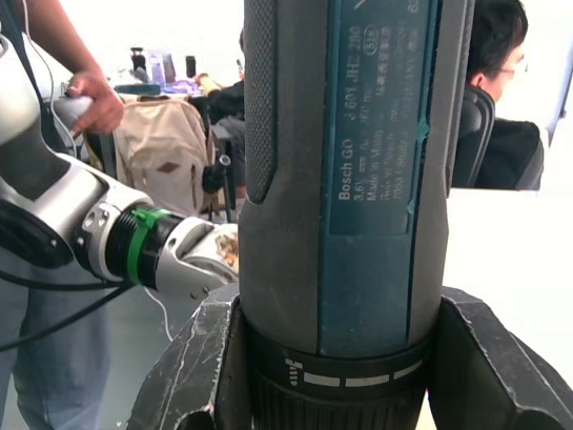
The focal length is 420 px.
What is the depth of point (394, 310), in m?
0.07
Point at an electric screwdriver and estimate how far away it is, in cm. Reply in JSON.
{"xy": [354, 81], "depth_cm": 5.7}
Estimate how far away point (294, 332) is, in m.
0.07
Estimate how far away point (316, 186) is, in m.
0.06
